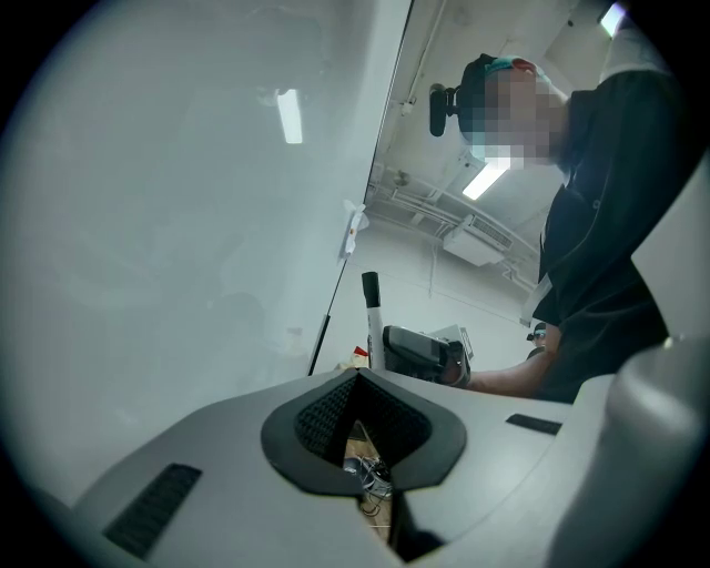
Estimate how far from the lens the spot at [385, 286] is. 242.0 cm
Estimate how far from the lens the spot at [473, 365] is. 233.5 cm
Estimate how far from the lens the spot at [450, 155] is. 146.4 cm
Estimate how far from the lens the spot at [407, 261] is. 258.5 cm
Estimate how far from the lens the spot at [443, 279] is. 261.6 cm
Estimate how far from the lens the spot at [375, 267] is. 246.5 cm
